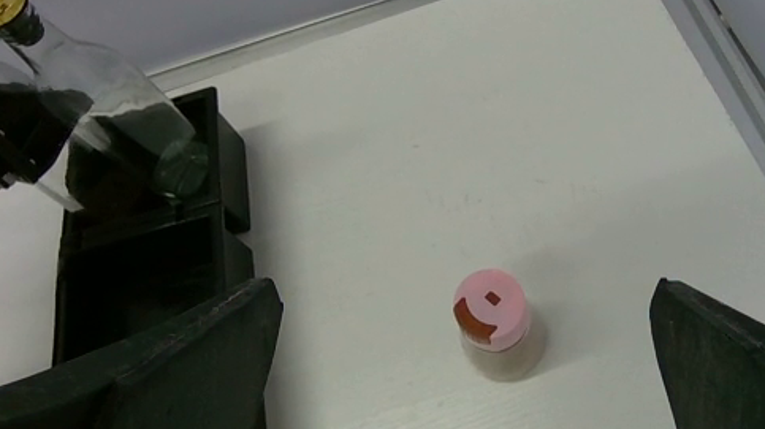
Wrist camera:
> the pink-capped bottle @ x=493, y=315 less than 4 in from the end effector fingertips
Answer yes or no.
no
